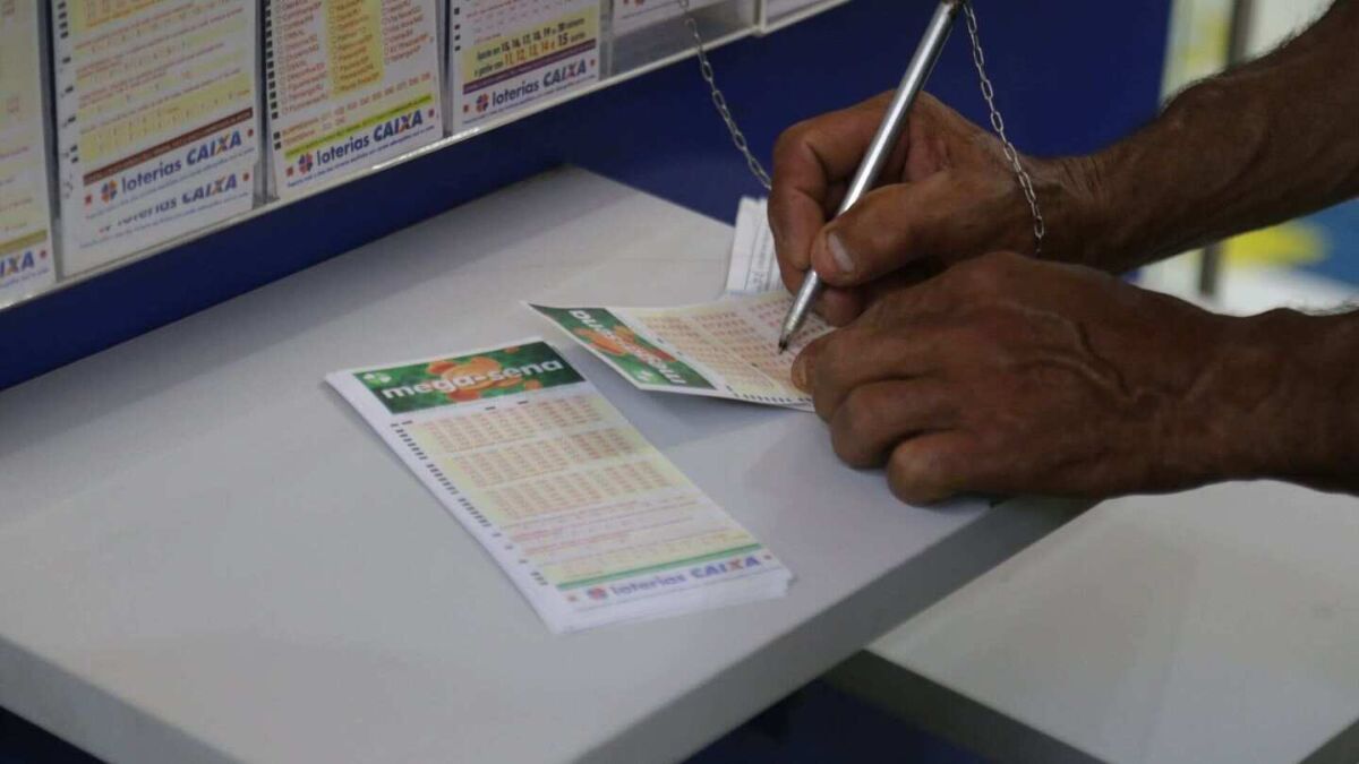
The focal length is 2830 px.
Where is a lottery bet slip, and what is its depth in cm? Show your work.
Pixel: (558, 488)
Edges: (331, 374), (779, 594)
Apparent size = √((779 - 331)² + (594 - 374)²) = 499 px
Actual size ≈ 17.0 cm
Depth = focal length × actual size / apparent size = 2830 × 17.0 / 499 = 96.4 cm
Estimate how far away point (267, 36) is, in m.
1.049
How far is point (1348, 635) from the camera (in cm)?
116.5
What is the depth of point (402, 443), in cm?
98.8
